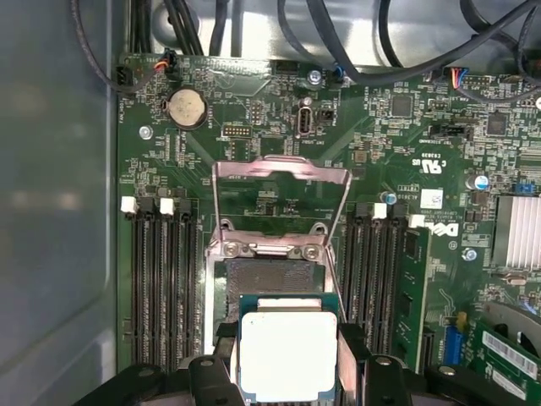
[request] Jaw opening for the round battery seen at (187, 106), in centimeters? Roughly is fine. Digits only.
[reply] 2
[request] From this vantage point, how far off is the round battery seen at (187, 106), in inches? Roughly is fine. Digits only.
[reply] 7
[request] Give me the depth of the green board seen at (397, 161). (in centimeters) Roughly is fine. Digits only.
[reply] 20
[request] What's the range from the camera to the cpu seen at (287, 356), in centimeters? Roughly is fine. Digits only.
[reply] 14
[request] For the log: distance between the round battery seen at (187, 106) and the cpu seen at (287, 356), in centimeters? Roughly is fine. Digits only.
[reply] 14
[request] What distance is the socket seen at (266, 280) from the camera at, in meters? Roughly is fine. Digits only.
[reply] 0.20
